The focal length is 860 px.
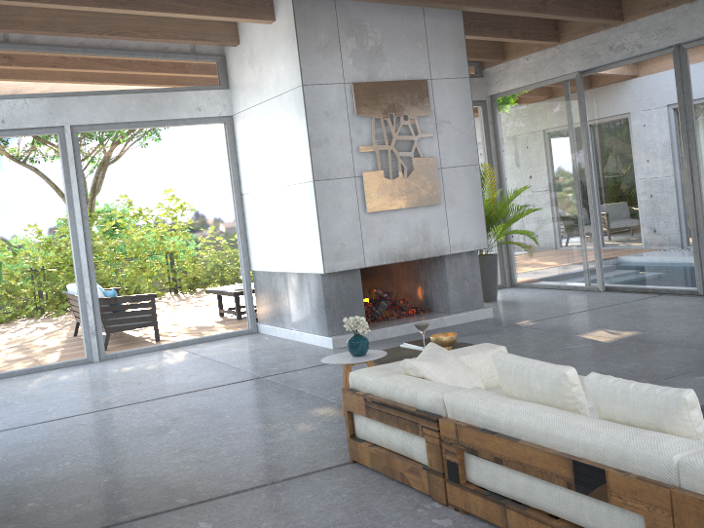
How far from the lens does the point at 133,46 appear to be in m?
9.98

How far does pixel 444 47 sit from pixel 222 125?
2894 mm

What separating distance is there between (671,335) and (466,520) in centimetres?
431

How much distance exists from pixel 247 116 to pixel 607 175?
4409 mm

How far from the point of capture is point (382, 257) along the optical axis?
29.7 feet

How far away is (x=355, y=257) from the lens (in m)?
8.90

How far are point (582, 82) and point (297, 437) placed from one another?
22.5 ft

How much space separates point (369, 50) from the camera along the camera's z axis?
8.95 m

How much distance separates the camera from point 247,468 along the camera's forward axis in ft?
16.4

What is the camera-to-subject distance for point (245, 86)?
9.96 metres

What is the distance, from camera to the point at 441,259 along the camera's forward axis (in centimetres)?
961

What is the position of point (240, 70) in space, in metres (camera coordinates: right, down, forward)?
(-1.30, -2.27, 10.03)

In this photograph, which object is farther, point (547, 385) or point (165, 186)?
point (165, 186)

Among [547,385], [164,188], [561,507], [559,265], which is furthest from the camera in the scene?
[559,265]

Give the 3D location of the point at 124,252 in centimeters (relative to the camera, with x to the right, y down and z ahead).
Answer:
(-264, -13, 994)

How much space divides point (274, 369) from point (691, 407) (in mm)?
5379

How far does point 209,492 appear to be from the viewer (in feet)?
15.2

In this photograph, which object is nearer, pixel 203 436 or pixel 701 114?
pixel 203 436

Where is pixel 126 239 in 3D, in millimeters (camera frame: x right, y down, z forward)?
(-2618, -288, 9954)

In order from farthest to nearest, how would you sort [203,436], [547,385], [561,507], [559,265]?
[559,265], [203,436], [547,385], [561,507]

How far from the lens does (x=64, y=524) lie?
438cm

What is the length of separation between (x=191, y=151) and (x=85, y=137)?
1246mm

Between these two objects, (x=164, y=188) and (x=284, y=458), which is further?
(x=164, y=188)
